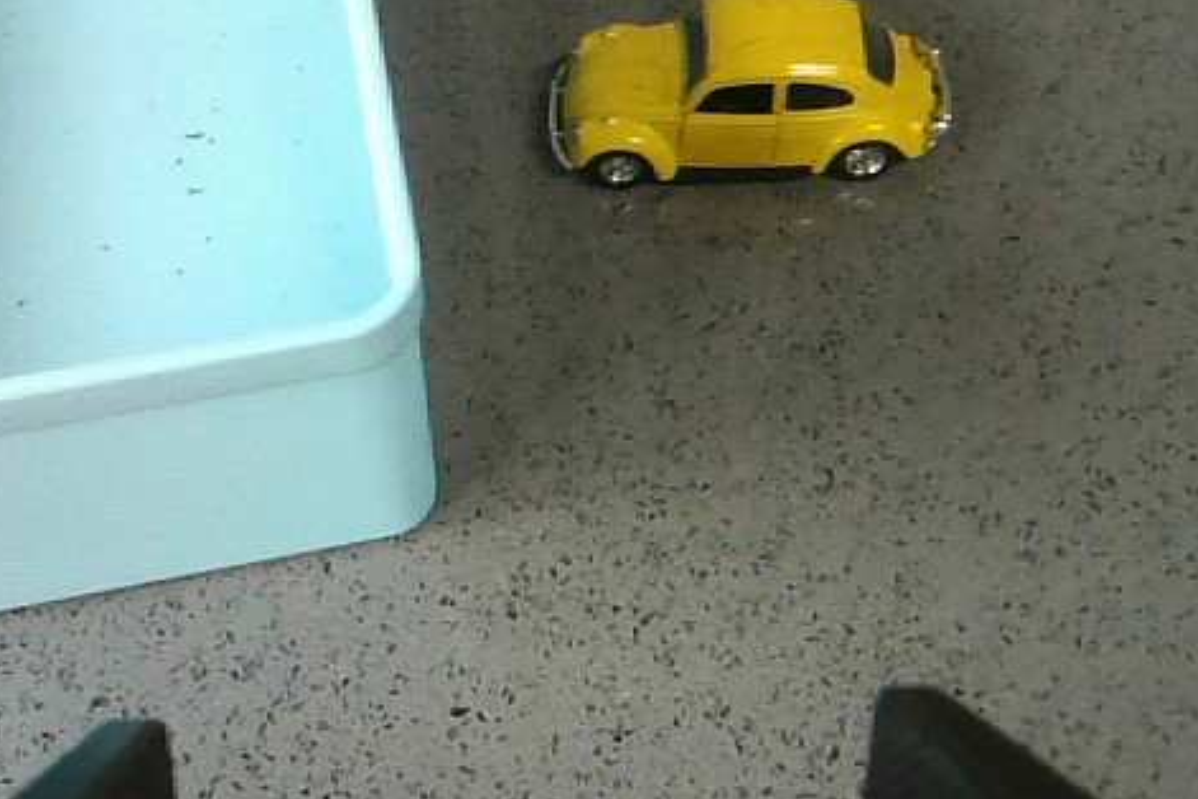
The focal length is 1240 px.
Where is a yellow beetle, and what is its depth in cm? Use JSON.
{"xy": [769, 77], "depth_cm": 33.2}
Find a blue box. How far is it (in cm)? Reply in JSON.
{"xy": [80, 278], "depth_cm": 35.1}
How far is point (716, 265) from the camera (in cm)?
34.8
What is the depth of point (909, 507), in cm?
30.9
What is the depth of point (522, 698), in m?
0.29
